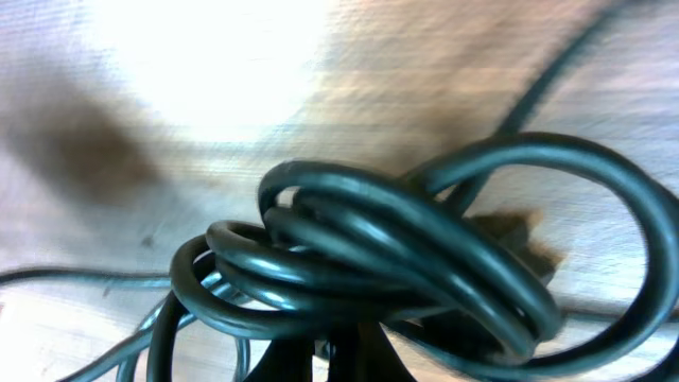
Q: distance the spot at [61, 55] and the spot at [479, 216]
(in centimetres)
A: 18.5
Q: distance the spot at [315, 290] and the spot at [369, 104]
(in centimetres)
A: 6.9
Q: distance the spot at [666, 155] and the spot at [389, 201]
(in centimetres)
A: 9.1
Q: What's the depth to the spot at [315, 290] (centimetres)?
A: 8.0
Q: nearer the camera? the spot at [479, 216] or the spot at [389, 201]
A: spot at [389, 201]
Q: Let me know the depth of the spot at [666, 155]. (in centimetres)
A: 10.2
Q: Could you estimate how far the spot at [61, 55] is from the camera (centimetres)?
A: 14.7
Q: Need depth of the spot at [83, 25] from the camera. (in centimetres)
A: 13.8
